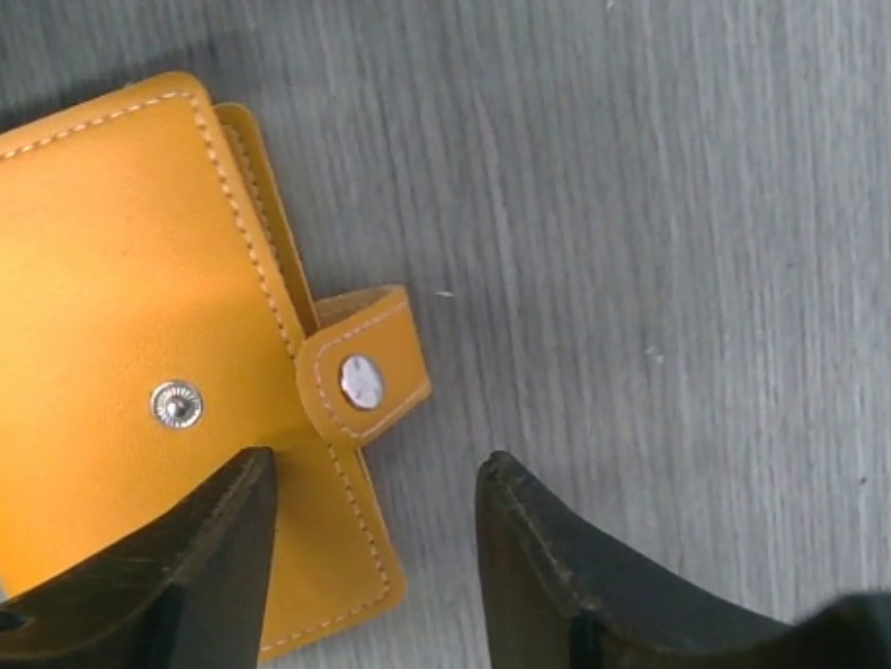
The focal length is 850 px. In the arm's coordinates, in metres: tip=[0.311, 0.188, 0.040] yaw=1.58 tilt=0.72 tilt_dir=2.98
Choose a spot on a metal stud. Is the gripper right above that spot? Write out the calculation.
Metal stud: pixel (176, 400)
Going straight down, the gripper lands at: (369, 465)
Offset right in the picture ≈ -0.034 m
Offset up in the picture ≈ 0.012 m
Picture right, in the arm's axes = (cos(yaw), sin(yaw)) = (cos(1.58), sin(1.58)) = (-0.009, 1.000)
Picture up, in the arm's axes = (-sin(yaw), cos(yaw)) = (-1.000, -0.009)
Move = offset right · picture right + offset up · picture up = -0.034 · (-0.009, 1.000) + 0.012 · (-1.000, -0.009) = (-0.012, -0.034) m
Target = tip + move = (0.311, 0.188) + (-0.012, -0.034) = (0.299, 0.154) m
Distance to move = √((-0.012)² + (-0.034)²) = 0.036 m
Lined up (within 0.02 m)? 0.036 ≥ 0.02, so no
